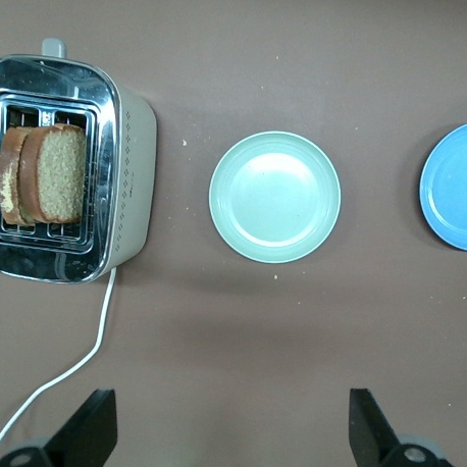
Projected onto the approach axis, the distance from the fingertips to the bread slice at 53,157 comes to 26 cm.
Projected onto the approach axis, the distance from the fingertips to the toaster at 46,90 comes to 27 cm.
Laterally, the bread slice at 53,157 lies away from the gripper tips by 21 cm to the left.
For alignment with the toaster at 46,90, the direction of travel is left.
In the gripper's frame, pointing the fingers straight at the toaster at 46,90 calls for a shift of 22 cm to the left and 21 cm up.
